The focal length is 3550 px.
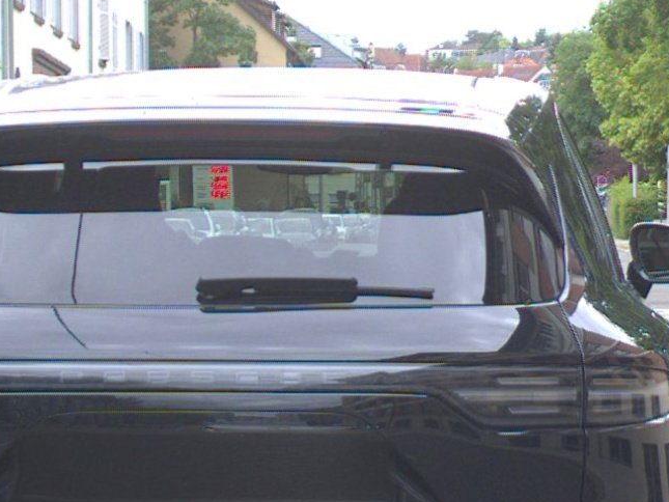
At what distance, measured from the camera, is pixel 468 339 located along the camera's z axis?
650 cm

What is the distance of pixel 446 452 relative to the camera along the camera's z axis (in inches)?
258

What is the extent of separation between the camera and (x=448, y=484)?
21.1 feet

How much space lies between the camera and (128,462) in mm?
6430

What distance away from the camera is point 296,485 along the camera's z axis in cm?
646

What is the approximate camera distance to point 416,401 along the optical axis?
6466 mm

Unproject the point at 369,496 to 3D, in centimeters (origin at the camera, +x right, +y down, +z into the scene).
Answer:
(6, 44, 643)

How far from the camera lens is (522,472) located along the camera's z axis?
6478 millimetres

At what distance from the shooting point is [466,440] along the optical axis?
6.46 m

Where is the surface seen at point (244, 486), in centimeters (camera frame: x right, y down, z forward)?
(-16, 42, 646)

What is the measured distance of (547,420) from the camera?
21.6 feet
